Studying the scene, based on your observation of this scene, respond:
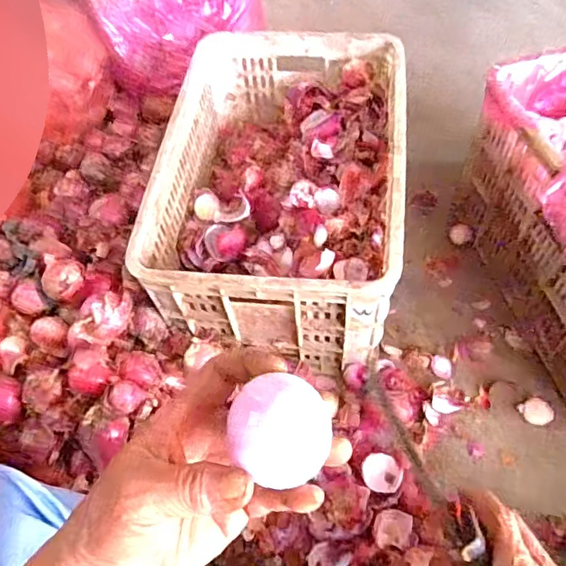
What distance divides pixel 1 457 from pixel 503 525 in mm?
686

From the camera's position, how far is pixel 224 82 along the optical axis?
995 mm

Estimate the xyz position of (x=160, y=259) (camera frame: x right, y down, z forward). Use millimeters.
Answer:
(-182, -35, 755)

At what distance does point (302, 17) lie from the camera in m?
1.660

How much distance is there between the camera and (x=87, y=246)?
2.890 feet

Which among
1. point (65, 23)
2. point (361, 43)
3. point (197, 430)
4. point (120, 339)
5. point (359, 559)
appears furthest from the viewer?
point (65, 23)

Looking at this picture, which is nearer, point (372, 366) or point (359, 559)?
point (359, 559)

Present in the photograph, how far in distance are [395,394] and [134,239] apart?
1.550ft

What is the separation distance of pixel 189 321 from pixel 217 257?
110 millimetres

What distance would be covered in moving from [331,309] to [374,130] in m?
0.349

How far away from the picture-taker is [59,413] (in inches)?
28.12

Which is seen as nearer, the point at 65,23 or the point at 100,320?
the point at 100,320

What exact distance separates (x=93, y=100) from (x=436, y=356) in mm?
918

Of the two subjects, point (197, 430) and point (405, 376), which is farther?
point (405, 376)

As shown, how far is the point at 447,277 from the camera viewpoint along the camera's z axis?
97.2 cm

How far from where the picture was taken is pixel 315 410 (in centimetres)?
26.4

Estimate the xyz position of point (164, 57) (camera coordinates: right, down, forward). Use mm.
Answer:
(-272, -518, 1173)

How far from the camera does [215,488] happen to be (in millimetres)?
243

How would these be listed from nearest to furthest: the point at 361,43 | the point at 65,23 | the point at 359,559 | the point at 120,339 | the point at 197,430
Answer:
the point at 197,430, the point at 359,559, the point at 120,339, the point at 361,43, the point at 65,23

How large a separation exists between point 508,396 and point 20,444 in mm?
750

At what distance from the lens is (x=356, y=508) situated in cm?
72.3

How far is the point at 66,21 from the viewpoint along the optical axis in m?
1.070

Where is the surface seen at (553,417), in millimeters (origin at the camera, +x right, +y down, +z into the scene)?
(424, 211, 802)
